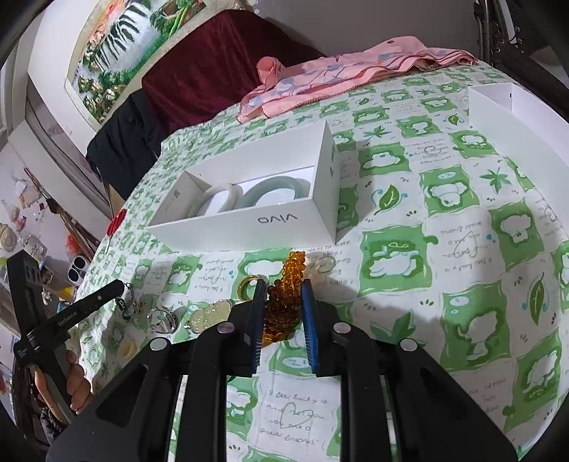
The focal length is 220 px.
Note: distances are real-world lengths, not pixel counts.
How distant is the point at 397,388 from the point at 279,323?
0.233 ft

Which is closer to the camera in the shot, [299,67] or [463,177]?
[463,177]

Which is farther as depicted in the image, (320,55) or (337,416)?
(320,55)

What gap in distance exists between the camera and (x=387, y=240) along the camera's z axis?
0.410ft

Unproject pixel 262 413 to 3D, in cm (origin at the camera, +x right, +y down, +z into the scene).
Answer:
(-1.1, 10.2, 9.2)

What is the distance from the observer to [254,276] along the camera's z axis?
15.7 cm

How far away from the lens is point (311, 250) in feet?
0.49

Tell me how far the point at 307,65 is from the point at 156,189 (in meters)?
0.54

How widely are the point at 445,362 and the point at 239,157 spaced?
0.24 m

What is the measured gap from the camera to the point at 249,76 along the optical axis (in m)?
0.46

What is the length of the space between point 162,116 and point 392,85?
713 mm

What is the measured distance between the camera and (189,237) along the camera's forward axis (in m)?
0.18

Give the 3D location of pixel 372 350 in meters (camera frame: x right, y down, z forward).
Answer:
(0.029, 0.038, 0.059)

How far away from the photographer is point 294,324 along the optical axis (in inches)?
4.41

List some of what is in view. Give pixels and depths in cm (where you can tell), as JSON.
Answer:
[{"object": "amber bead bracelet", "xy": [292, 270]}, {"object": "open white box", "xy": [249, 224], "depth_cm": 14.4}, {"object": "white box lid", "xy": [505, 110]}, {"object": "silver ring", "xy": [162, 318]}, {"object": "pale pendant", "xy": [210, 315], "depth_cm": 15.2}, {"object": "gold ring", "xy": [246, 282]}]

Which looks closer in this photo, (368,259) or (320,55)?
(368,259)

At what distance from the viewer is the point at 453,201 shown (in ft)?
0.38

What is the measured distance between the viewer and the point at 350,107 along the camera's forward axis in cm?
24.9
